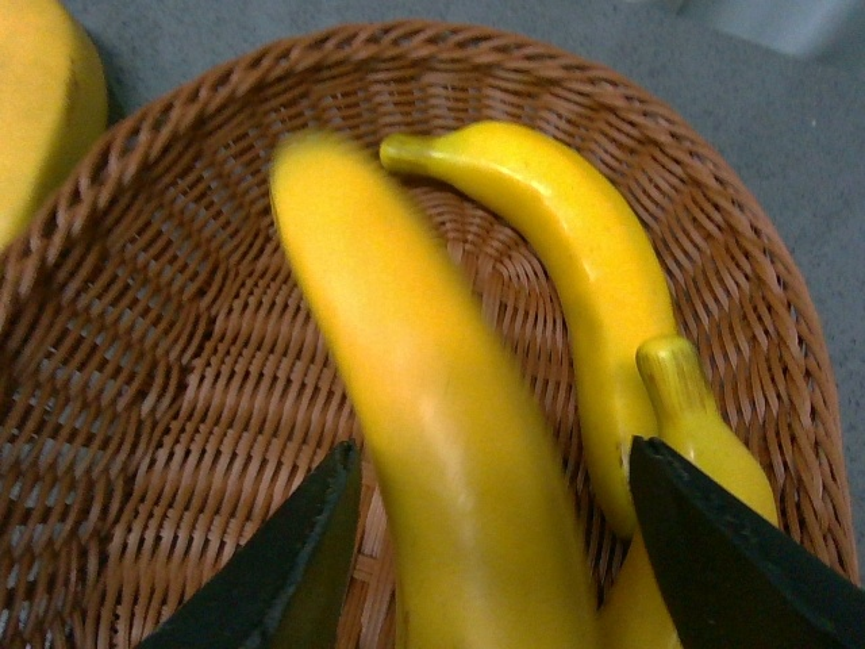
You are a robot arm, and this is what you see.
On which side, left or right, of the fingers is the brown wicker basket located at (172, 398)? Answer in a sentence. The lateral correction needed for the brown wicker basket located at (172, 398) is to the left.
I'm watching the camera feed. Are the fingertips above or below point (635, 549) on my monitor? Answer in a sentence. In the image, the fingertips are above point (635, 549).
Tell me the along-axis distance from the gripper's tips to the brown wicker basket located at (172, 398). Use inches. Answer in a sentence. The forward distance from the fingertips along the tool axis to the brown wicker basket located at (172, 398) is 3 in.
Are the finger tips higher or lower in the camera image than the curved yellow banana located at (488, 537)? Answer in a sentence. In the camera image, the finger tips appear higher than the curved yellow banana located at (488, 537).
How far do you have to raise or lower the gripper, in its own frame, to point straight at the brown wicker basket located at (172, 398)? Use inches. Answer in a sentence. For the arm to point straight at the brown wicker basket located at (172, 398), its up/down shift in the gripper's own frame is 2 in down.
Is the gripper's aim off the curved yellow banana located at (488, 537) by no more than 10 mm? no
